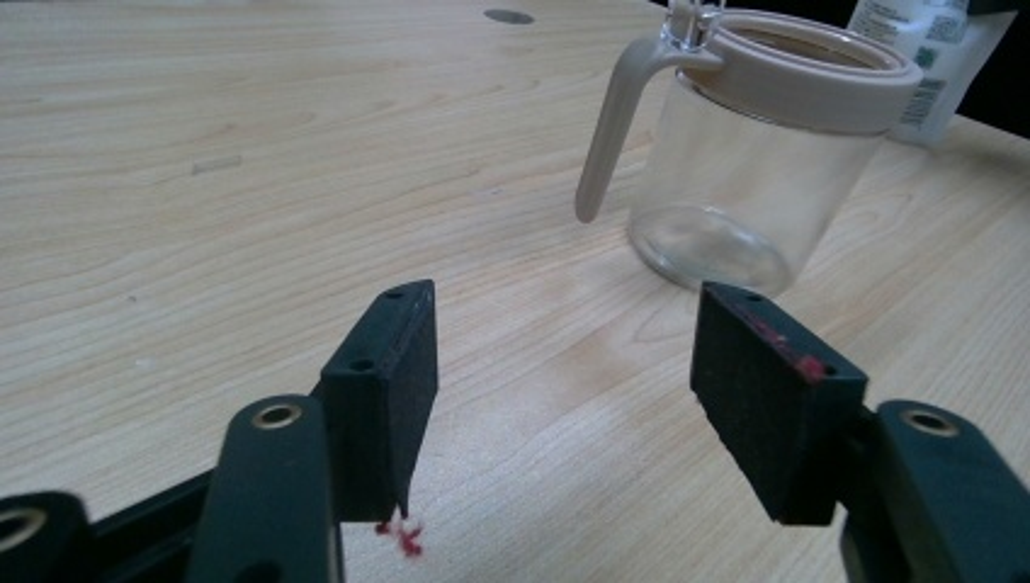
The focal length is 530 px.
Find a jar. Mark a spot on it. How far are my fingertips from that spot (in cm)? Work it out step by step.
Where the fingertips would meet: pixel (560, 326), depth ≈ 11.4 cm
Jar: pixel (759, 156), depth ≈ 18.2 cm
Forward = object depth − fingertip depth = 18.2 − 11.4 = 6.8 cm
Right of the fingertips ≈ 7.5 cm
Down from the fingertips ≈ -5.4 cm
Straight-line distance = √(forward² + right² + down²) = √(6.8² + 7.5² + (-5.4)²) = 11.5 cm
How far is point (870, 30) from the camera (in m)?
0.374
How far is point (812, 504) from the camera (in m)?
0.072
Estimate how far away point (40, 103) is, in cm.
26.3
